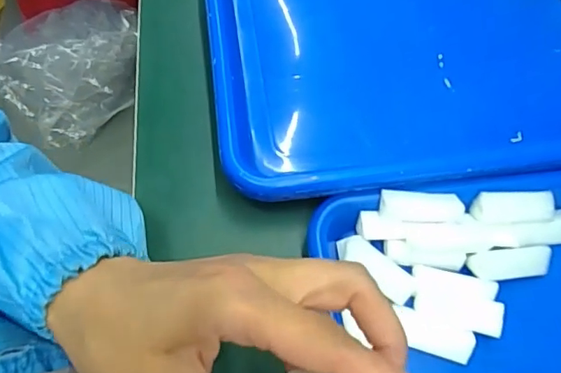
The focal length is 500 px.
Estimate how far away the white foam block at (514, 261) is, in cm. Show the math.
Opposite edges: (466, 266), (551, 258)
Actual span ≈ 5.1 cm
Span in the image = √((551 − 466)² + (266 − 258)²) = 85 px
Depth = focal length × actual span ÷ span in the image = 500 × 5.1 ÷ 85 = 30.0 cm
